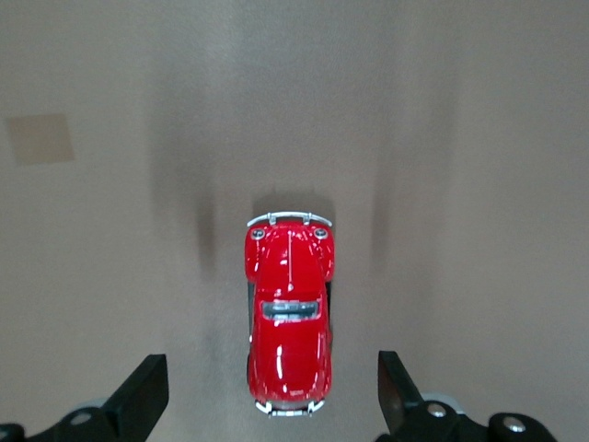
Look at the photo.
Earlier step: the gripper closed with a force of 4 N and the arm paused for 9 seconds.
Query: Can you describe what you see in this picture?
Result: A shiny red toy car sits on a plain greyish surface, seen from above between two open black gripper jaws, with a tan square patch off to the left.
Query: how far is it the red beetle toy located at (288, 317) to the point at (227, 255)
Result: around 4.9 centimetres
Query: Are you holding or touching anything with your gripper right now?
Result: No, the gripper's jaws are open and not touching anything.
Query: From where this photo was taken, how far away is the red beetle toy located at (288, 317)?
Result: around 16.5 centimetres
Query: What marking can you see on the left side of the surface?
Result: There is a plain tan, roughly square patch on the left side.
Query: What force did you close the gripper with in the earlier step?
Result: The gripper closed with a force of 4 N.
